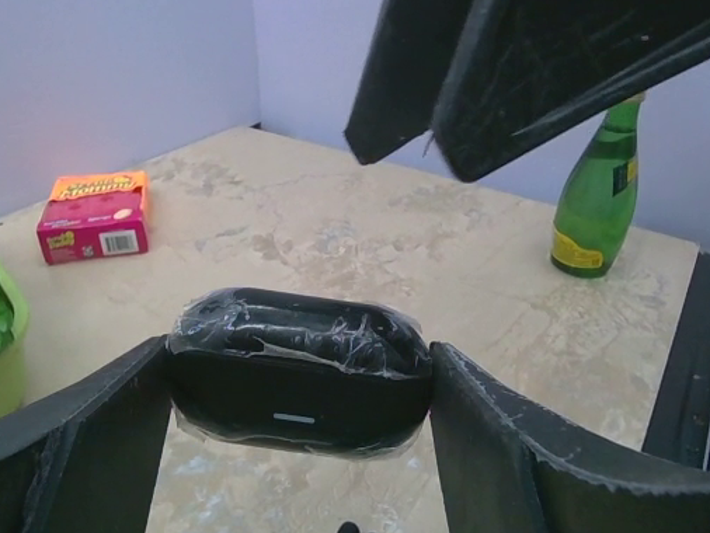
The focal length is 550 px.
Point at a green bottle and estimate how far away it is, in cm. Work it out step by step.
Pixel: (594, 215)
Opposite edges: (572, 172), (635, 194)
Apparent span = √((635 − 572)² + (194 − 172)²) = 67 px
Actual span ≈ 5.9 cm
Depth = focal length × actual span / apparent span = 550 × 5.9 / 67 = 48.4 cm
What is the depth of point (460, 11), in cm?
17.1
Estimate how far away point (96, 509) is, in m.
0.100
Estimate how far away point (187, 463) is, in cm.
36.1
